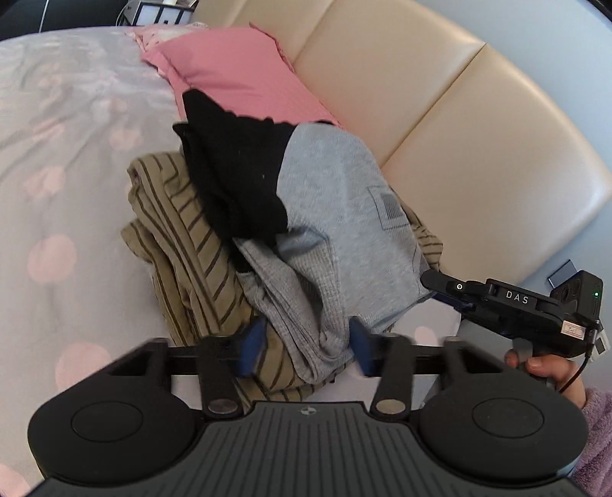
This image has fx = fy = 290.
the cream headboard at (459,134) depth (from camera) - 0.55 meters
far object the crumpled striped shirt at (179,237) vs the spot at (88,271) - the spot at (88,271)
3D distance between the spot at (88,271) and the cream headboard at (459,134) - 0.73 meters
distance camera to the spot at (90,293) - 0.25 meters
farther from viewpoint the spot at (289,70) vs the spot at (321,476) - the spot at (289,70)
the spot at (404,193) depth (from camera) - 0.68 meters
